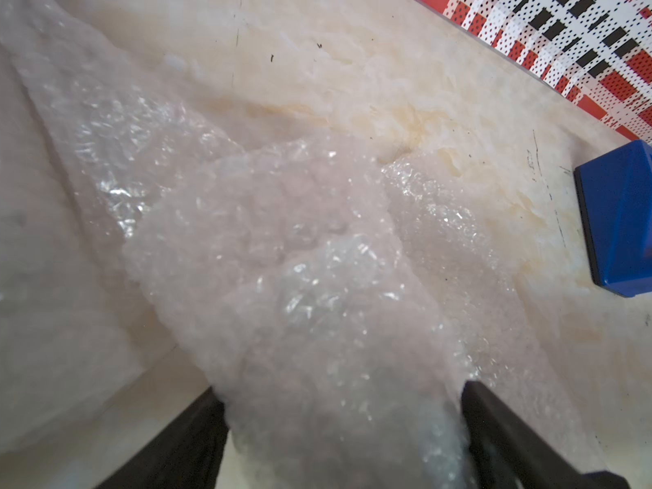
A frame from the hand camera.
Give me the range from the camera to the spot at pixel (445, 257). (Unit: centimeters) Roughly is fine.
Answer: It's 21 cm away.
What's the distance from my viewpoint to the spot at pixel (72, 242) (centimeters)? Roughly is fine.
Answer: Close to 10 cm.
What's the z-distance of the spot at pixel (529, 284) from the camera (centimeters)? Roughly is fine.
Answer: 24 cm.
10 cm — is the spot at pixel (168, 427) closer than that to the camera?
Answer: yes
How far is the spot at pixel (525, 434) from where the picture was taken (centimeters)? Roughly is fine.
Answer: It's roughly 7 cm from the lens.
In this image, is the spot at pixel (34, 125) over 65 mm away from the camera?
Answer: yes
